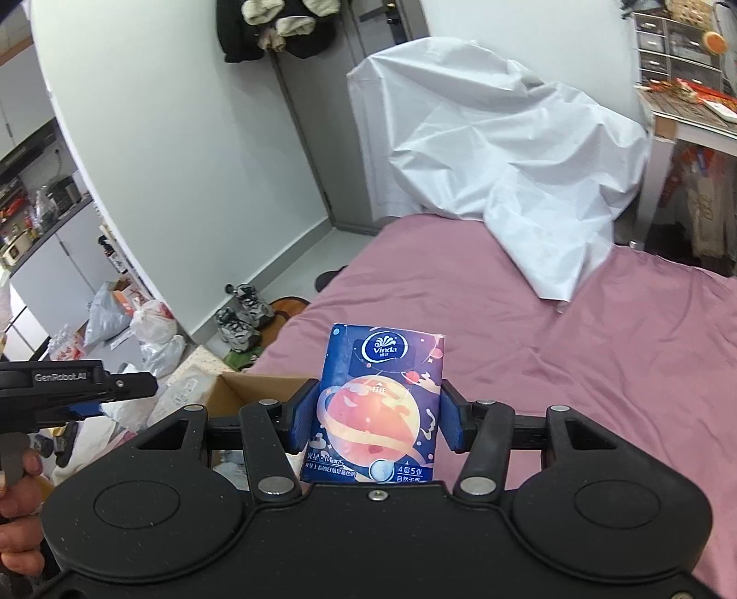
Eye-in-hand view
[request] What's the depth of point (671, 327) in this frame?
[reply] 32.2 cm.
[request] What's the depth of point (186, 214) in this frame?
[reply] 117.5 cm.
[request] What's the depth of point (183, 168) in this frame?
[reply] 110.7 cm.
